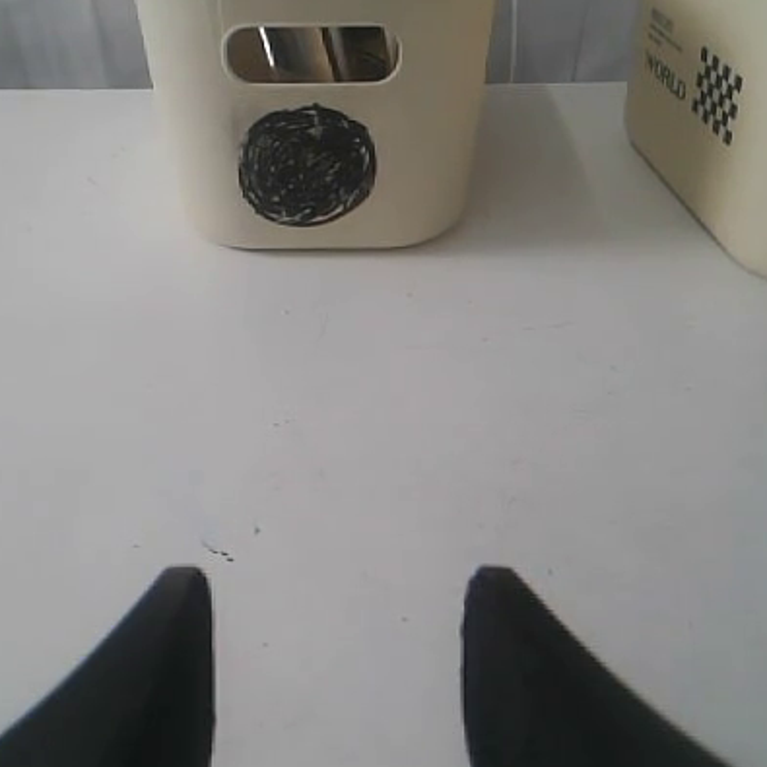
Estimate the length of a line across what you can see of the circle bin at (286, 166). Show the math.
Real span ~ 15.6 cm
Edge pixels: (156, 102), (480, 102)
Span in pixels = 480 - 156 = 324 px
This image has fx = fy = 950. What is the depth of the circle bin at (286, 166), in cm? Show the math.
Depth = focal length * real span / span in pixels = 950 * 15.6 / 324 = 45.7 cm
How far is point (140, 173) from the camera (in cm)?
58.4
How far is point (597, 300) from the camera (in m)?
0.460
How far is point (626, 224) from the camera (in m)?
0.519
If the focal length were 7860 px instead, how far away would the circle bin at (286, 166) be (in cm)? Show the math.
Depth = focal length * real span / span in pixels = 7860 * 15.6 / 324 = 378.4 cm
